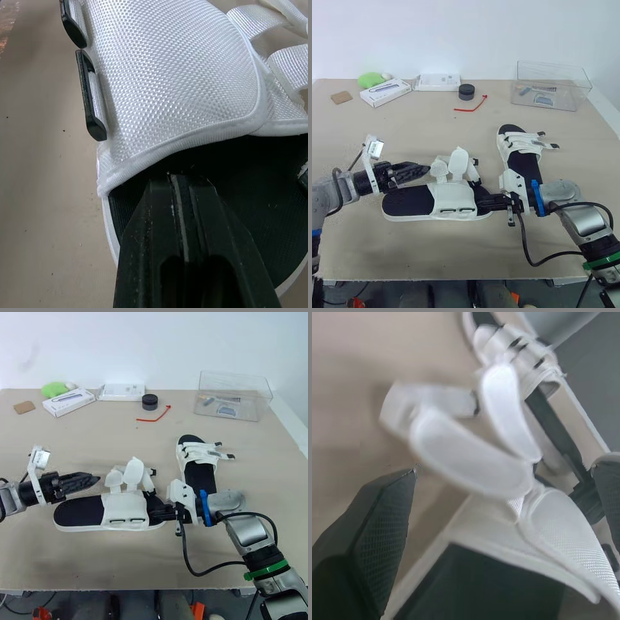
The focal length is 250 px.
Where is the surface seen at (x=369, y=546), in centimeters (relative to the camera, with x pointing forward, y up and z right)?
(6.4, -2.0, -2.4)

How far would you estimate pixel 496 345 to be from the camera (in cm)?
30.5

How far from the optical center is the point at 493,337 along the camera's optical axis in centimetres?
30.5

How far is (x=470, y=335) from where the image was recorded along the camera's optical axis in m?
0.311

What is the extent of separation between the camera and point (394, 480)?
0.082 metres

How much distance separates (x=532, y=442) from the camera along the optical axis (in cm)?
17.8

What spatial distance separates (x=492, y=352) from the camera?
12.09 inches

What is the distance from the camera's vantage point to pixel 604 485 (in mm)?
91

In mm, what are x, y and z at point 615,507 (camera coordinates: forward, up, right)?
(82, -14, 50)

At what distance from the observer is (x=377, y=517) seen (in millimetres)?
68

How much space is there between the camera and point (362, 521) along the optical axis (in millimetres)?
63
